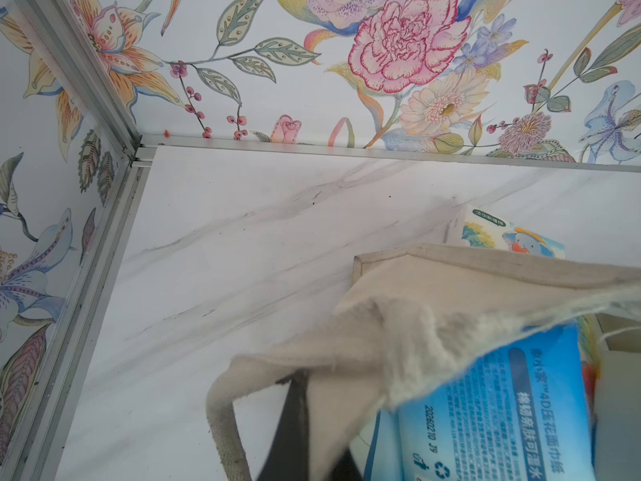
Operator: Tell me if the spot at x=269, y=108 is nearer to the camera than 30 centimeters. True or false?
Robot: false
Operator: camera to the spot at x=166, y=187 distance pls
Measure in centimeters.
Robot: 40.6
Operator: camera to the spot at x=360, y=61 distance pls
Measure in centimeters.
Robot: 39.0
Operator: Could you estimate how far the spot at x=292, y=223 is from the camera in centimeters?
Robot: 40.8
